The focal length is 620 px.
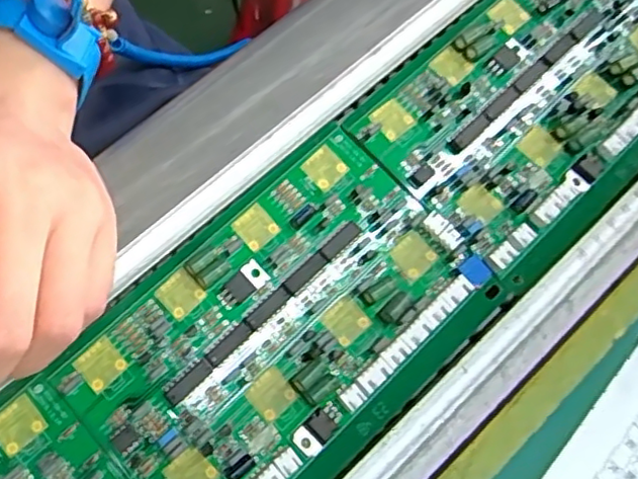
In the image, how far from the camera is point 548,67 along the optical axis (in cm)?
29.6

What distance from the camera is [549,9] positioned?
12.16 inches

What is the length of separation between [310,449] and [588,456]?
0.10m

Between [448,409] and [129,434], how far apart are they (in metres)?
0.12

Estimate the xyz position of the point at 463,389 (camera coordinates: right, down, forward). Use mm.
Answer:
(49, 55, 244)

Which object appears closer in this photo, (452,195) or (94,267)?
(94,267)

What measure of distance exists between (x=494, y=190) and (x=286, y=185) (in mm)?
87

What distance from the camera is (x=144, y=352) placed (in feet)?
0.73

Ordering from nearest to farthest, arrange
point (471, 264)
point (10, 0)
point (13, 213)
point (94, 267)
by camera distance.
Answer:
1. point (13, 213)
2. point (94, 267)
3. point (10, 0)
4. point (471, 264)

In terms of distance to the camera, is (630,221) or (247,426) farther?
(630,221)

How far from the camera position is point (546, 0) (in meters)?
0.31

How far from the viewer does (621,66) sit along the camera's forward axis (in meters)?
0.31

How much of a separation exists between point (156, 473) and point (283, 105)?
0.15m

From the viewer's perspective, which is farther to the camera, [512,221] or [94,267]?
[512,221]

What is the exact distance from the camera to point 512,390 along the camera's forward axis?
23.9 centimetres

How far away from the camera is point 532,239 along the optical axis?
0.27 m

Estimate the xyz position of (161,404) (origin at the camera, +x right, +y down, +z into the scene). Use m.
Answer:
(-0.058, 0.060, 0.217)

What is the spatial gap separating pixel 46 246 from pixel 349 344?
12.3 centimetres

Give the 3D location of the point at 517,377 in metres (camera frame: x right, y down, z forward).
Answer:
(0.066, 0.049, 0.240)

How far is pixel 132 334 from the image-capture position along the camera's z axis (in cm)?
22.2

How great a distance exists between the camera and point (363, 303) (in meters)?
0.25

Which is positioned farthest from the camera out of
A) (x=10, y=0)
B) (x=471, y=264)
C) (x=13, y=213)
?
(x=471, y=264)

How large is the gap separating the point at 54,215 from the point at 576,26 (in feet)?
0.83
